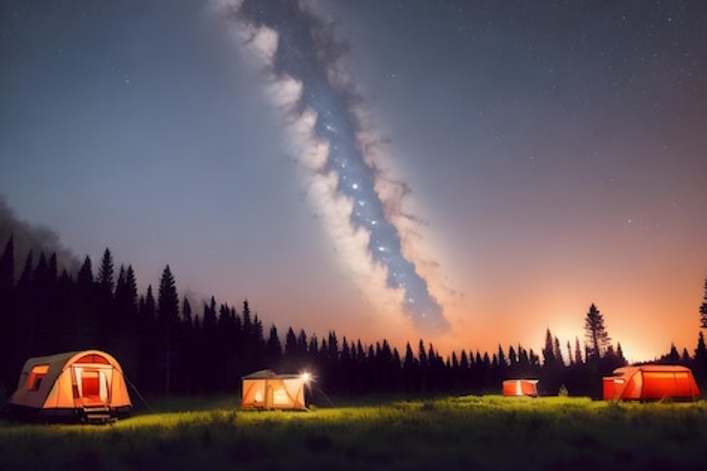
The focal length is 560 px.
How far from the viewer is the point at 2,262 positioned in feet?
213

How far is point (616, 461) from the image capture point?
11374 millimetres

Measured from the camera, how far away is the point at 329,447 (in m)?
14.1

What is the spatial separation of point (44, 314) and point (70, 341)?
390cm

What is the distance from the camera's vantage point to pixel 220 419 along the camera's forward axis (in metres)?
23.1

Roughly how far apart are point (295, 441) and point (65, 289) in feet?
193

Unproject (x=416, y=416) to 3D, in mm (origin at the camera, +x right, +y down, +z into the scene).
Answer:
(2605, 7325, 22860)

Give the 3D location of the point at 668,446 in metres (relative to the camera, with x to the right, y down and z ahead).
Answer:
(7.61, 5.07, 13.09)

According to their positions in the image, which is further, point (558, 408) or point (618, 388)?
point (618, 388)

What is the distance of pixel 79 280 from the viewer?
6844 cm

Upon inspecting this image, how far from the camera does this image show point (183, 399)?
41955 millimetres

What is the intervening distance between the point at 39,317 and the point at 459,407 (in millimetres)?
46955

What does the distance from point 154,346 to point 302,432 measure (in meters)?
59.4

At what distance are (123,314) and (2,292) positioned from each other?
14.5 metres

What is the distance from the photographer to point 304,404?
1257 inches

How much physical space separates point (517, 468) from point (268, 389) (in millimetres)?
22670

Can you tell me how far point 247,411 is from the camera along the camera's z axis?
29.8 metres

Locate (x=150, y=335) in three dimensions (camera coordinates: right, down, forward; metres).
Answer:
(-25.72, 12.66, 74.07)

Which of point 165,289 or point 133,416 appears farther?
point 165,289

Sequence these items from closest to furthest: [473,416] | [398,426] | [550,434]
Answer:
[550,434]
[398,426]
[473,416]

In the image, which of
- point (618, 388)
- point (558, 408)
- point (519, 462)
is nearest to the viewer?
point (519, 462)

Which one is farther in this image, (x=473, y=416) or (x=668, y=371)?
(x=668, y=371)

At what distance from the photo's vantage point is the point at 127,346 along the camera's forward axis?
6821cm
